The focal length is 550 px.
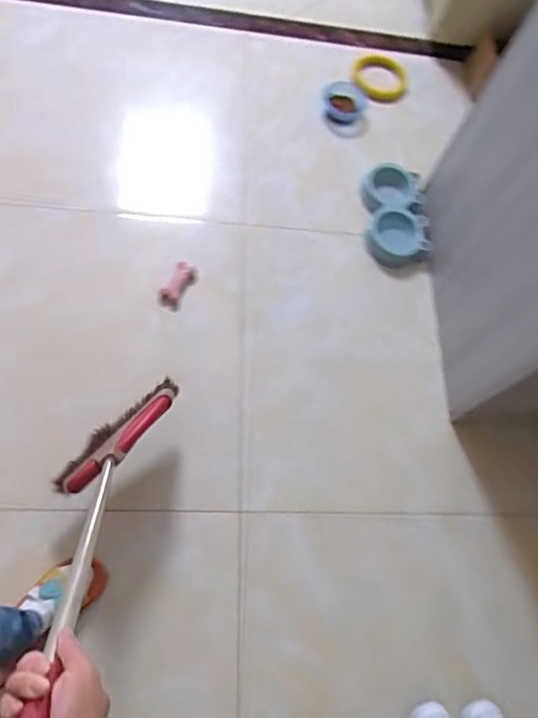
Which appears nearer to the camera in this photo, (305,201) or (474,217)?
(474,217)

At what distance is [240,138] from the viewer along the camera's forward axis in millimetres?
1781

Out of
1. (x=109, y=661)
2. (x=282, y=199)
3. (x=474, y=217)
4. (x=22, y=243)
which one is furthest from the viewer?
(x=282, y=199)

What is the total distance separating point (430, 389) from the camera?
4.582 ft

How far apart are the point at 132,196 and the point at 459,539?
1.518m

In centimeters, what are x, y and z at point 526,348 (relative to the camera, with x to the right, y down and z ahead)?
(53.5, -2.2, 113.6)

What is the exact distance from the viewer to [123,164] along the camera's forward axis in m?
1.901

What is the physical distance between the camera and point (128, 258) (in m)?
1.548

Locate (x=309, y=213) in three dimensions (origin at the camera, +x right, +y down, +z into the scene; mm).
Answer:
(132, -470, 1771)

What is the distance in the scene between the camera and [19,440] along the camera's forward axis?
1340mm

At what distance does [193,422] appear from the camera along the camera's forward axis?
1.349 metres

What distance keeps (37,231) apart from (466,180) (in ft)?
3.911

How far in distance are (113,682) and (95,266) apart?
103.3cm

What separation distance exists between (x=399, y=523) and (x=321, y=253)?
76.2 cm

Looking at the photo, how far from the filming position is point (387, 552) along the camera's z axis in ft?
4.248

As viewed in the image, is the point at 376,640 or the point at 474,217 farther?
the point at 474,217

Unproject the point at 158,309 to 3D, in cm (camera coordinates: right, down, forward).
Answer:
(-29.7, -13.2, 147.2)

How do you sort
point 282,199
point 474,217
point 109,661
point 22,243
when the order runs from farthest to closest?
point 282,199 → point 22,243 → point 474,217 → point 109,661

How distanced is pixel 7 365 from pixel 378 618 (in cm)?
111.4

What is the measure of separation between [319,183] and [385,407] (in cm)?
79.0

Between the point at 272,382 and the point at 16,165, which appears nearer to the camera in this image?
the point at 272,382

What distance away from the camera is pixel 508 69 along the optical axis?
121.4 cm

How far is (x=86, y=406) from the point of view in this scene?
1.380 metres
